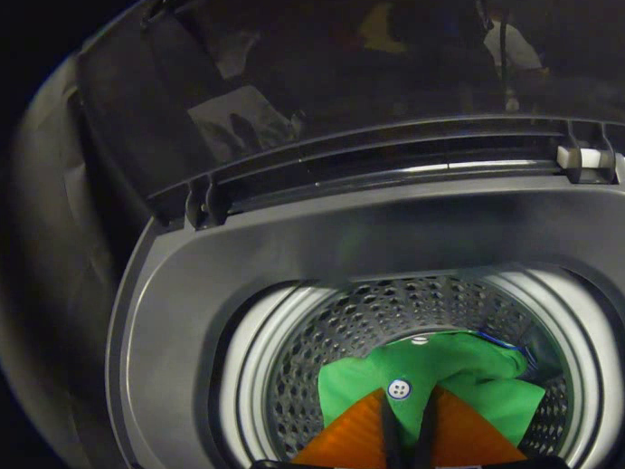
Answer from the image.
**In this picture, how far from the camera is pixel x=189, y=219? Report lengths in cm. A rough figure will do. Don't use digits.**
twenty centimetres

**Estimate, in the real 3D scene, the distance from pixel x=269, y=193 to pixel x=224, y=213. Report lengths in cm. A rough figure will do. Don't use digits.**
four centimetres

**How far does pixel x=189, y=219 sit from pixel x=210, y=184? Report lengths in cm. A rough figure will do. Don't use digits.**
three centimetres

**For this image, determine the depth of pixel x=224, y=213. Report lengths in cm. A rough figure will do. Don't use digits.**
twenty centimetres

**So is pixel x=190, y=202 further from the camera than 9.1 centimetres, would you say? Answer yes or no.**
yes

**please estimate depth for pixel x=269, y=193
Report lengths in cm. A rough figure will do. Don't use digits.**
twenty centimetres

